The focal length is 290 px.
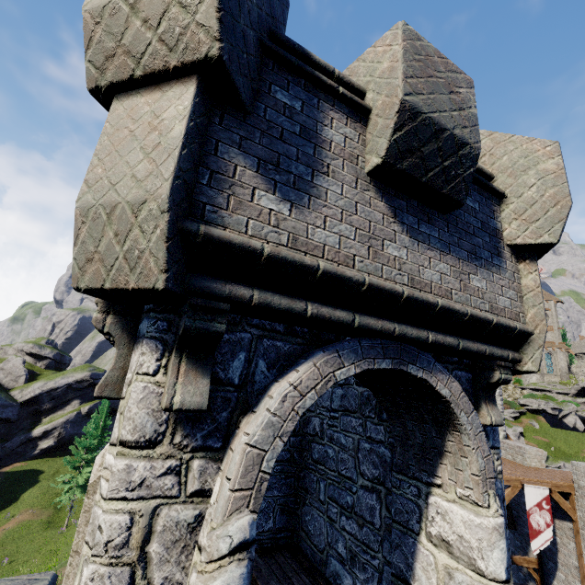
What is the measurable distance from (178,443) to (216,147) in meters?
2.41

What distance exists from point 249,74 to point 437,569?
5933 mm

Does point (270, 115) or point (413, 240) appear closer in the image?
point (270, 115)

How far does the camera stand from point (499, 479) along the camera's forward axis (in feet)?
13.2

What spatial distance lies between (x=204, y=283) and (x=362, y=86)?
3216mm

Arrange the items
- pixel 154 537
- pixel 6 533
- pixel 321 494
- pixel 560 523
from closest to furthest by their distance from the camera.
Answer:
pixel 154 537, pixel 321 494, pixel 560 523, pixel 6 533

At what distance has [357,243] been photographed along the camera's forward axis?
299cm

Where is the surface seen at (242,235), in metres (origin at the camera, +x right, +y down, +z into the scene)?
(-0.41, -0.46, 2.39)

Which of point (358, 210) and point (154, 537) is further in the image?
point (358, 210)

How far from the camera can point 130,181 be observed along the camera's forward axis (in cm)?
216

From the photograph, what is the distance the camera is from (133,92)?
2.52 meters

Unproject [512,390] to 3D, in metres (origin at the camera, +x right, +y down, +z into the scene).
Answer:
(39.05, 17.39, 52.29)

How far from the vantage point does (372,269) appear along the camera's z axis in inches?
119

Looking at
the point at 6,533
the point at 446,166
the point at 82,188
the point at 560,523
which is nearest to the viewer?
the point at 82,188

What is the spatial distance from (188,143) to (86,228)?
39.8 inches

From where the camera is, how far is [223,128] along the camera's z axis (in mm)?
2519

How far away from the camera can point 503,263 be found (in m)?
4.29

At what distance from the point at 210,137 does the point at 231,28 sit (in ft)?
2.73

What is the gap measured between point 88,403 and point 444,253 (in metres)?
58.8

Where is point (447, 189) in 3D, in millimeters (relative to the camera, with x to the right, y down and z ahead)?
(1813, -1201, 3445)

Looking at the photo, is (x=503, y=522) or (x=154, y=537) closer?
(x=154, y=537)

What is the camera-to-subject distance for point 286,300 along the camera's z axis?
8.34ft

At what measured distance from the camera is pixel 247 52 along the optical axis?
2.59 metres
